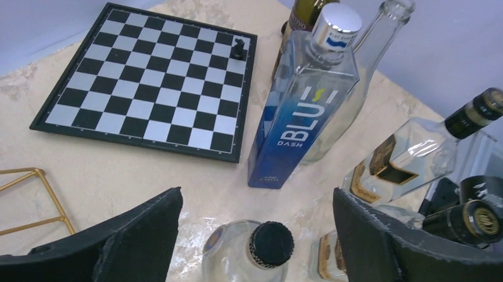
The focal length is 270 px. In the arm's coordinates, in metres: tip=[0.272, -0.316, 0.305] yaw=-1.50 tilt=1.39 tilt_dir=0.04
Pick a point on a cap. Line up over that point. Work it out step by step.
Cap: at (339, 23)
Spot straight below the gripper: (226, 266)
Offset right in the picture ≈ 0.056 m
Offset up in the picture ≈ 0.132 m
Picture right, in the arm's axes = (cos(yaw), sin(yaw)) = (cos(-1.50), sin(-1.50)) = (0.071, -0.997)
Picture up, in the arm's axes = (-sin(yaw), cos(yaw)) = (0.997, 0.071)
Move = offset right × picture right + offset up × picture up = 0.056 × (0.071, -0.997) + 0.132 × (0.997, 0.071) = (0.136, -0.046) m
Goal = tip + move = (0.272, -0.316) + (0.136, -0.046) = (0.408, -0.362) m
Distance to move = √(0.136² + (-0.046)²) = 0.144 m
Already lined up (within 0.02 m)? 0.144 ≥ 0.02, so no
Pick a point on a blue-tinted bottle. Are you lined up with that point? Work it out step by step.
Blue-tinted bottle: at (317, 75)
Spot straight below the gripper: (226, 266)
Offset right in the picture ≈ 0.050 m
Offset up in the picture ≈ 0.114 m
Picture right, in the arm's axes = (cos(yaw), sin(yaw)) = (cos(-1.50), sin(-1.50)) = (0.071, -0.997)
Picture up, in the arm's axes = (-sin(yaw), cos(yaw)) = (0.997, 0.071)
Move = offset right × picture right + offset up × picture up = 0.050 × (0.071, -0.997) + 0.114 × (0.997, 0.071) = (0.117, -0.042) m
Goal = tip + move = (0.272, -0.316) + (0.117, -0.042) = (0.389, -0.358) m
Distance to move = √(0.117² + (-0.042)²) = 0.124 m
Lined up (within 0.02 m)? 0.124 ≥ 0.02, so no
